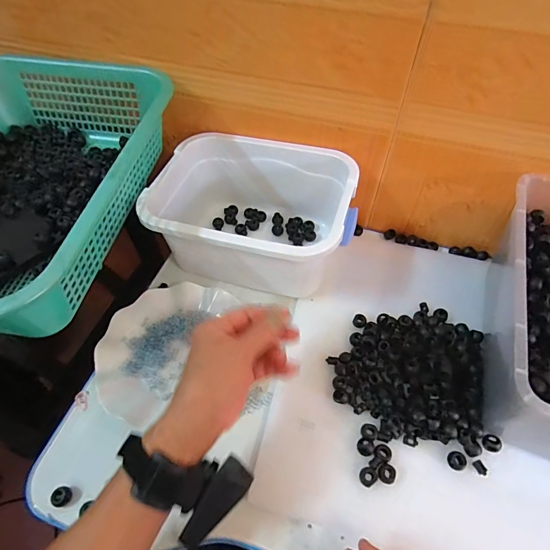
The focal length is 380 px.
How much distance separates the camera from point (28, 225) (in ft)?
1.400

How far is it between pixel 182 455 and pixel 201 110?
0.473 m

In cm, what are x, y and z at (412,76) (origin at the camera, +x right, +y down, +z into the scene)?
(15.0, -21.7, 41.5)

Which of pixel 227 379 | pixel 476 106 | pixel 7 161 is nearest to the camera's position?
pixel 227 379

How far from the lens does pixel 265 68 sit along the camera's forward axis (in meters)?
0.477

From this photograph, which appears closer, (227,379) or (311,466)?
(227,379)

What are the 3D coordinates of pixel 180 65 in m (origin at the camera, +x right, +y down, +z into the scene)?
(-0.128, -0.284, 0.515)

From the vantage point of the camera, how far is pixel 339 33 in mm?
409

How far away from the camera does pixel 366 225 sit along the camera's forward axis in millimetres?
600

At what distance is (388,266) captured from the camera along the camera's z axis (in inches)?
21.50

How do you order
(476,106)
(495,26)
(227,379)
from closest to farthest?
(227,379), (495,26), (476,106)

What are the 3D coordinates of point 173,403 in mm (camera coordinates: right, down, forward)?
(-81, 102, 304)

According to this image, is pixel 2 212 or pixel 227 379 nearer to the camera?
pixel 227 379

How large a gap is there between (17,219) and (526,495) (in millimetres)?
618

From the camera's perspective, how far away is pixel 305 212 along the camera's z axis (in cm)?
59.1

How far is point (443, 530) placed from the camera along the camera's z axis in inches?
14.28

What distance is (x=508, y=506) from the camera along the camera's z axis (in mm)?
374

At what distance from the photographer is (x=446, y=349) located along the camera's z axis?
1.445 ft

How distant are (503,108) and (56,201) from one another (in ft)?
1.690

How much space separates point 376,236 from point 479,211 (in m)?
0.146

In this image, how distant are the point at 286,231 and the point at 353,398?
26.7 cm

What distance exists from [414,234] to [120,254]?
0.504m

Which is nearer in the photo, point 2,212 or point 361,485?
point 361,485
